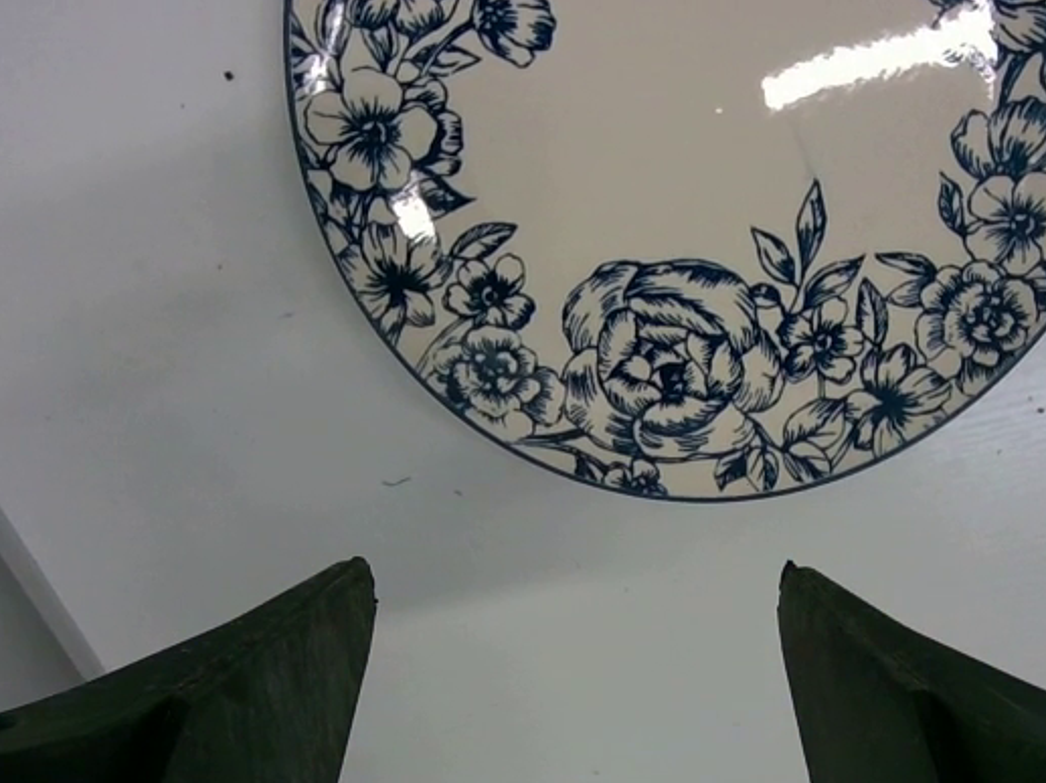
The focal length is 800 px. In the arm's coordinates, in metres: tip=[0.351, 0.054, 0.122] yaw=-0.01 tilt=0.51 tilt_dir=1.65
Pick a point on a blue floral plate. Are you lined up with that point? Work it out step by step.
Blue floral plate: at (725, 199)
Spot straight below the gripper: (601, 432)
Error right in the image ≈ 0.035 m
Error up in the image ≈ 0.066 m
Image right, in the arm's axes = (cos(yaw), sin(yaw)) = (cos(-0.01), sin(-0.01)) = (1.000, -0.010)
Image up, in the arm's axes = (-sin(yaw), cos(yaw)) = (0.010, 1.000)
Move = error right × image right + error up × image up = 0.035 × (1.000, -0.010) + 0.066 × (0.010, 1.000) = (0.036, 0.066) m
Target = tip + move = (0.351, 0.054) + (0.036, 0.066) = (0.387, 0.120) m
Distance to move = √(0.036² + 0.066²) = 0.075 m
Lined up (within 0.02 m)? 0.075 ≥ 0.02, so no
